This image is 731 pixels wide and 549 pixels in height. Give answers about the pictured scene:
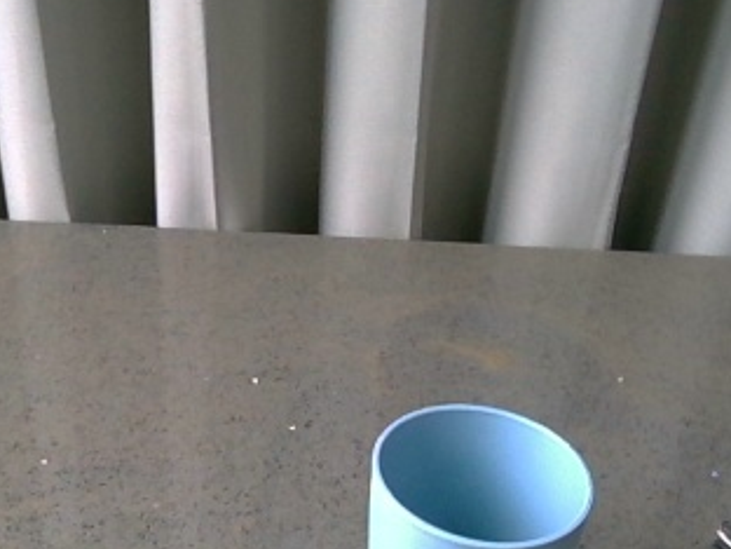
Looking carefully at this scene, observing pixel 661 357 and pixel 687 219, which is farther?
pixel 687 219

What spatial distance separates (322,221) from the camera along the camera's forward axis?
2.498 feet

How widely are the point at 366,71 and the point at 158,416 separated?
30.2 cm

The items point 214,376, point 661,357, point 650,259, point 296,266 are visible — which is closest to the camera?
point 214,376

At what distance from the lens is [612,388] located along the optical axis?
0.589m

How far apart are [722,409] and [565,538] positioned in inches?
11.69

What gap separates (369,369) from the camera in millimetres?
583

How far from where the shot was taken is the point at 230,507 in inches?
17.98

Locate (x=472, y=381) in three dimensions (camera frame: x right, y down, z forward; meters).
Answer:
(0.063, 0.066, 0.580)

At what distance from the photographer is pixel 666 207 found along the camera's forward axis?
77.5 cm

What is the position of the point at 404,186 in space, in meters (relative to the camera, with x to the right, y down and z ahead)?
(0.027, -0.066, 0.730)

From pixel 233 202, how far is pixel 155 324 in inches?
6.15

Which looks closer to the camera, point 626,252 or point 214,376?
point 214,376

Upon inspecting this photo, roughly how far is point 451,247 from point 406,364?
18.6 centimetres

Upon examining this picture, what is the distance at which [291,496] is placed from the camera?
46.9 cm

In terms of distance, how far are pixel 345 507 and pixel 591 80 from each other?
369mm

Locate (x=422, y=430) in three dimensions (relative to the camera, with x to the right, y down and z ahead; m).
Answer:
(0.022, 0.062, 0.371)

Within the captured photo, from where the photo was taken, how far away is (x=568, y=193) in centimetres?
73.2

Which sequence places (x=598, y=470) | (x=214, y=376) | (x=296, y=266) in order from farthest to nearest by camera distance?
(x=296, y=266) → (x=214, y=376) → (x=598, y=470)

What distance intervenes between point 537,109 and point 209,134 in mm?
238

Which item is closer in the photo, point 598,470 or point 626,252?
point 598,470

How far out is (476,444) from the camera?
377 mm

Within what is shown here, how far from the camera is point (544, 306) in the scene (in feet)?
2.216
